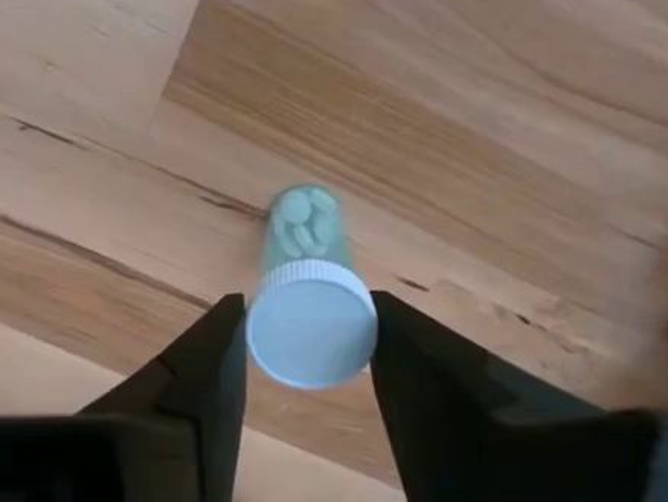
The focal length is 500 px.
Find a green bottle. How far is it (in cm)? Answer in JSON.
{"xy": [307, 302], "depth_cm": 9.4}
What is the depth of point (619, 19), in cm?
12.8
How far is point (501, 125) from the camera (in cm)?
14.0
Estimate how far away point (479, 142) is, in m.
0.142
